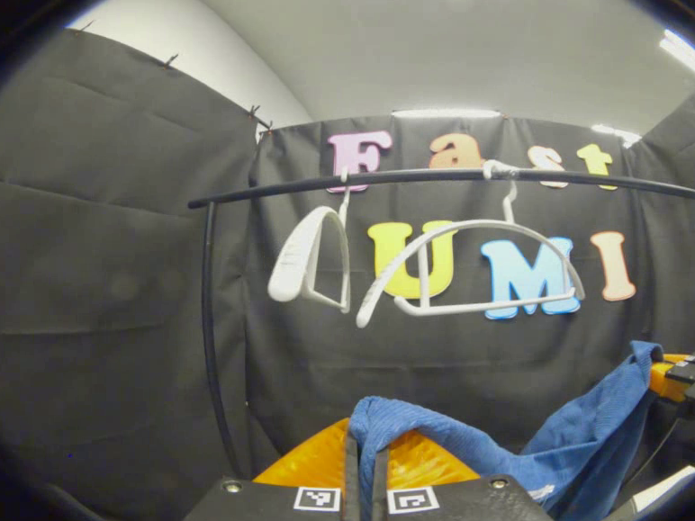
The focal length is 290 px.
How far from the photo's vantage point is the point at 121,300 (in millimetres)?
649

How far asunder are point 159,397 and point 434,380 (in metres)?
0.904

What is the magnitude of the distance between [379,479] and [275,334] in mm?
958

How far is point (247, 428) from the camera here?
2.951 ft

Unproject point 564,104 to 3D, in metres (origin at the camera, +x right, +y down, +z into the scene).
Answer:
(1.887, -1.609, 1.619)

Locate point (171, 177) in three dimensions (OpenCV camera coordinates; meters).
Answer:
(-0.621, -0.332, 0.835)

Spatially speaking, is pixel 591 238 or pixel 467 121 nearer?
pixel 591 238

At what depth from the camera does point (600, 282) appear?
670 millimetres

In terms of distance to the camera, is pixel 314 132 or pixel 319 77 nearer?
pixel 314 132

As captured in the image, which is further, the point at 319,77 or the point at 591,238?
the point at 319,77

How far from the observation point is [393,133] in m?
1.043

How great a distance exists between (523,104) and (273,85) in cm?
215.9

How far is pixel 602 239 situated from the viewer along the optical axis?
2.217ft

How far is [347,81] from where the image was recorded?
2.088m

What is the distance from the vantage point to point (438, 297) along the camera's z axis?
2.848 feet

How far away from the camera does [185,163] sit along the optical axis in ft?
2.923

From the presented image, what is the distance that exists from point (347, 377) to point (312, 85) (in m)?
2.623
